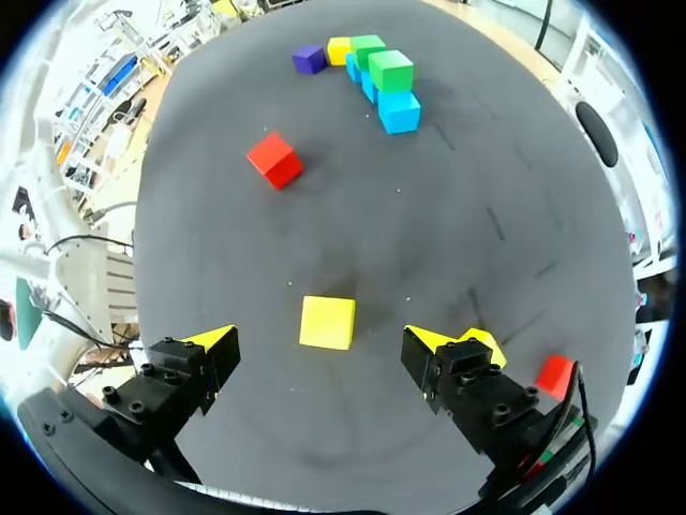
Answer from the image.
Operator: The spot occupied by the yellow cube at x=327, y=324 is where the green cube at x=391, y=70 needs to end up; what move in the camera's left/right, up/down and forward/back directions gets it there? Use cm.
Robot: 4.9cm left / 18.2cm down / 0.3cm back.
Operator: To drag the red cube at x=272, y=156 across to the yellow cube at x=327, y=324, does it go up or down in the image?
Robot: Down.
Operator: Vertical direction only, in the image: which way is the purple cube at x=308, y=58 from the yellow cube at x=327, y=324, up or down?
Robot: Up.
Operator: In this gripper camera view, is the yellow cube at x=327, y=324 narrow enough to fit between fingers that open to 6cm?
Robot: Yes.
